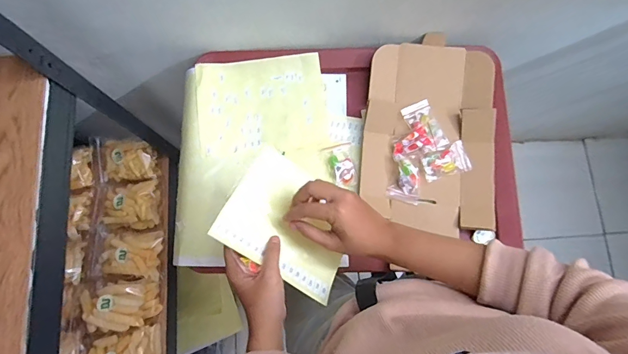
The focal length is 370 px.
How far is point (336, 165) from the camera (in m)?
0.597
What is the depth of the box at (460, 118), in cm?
59.8
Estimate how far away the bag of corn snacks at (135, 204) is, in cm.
73.8
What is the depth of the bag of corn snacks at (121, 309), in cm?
67.9
